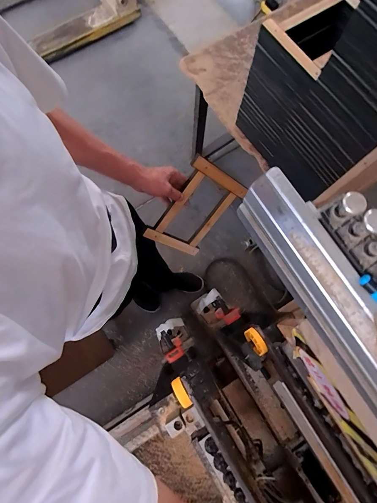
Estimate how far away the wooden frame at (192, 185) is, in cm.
69.6
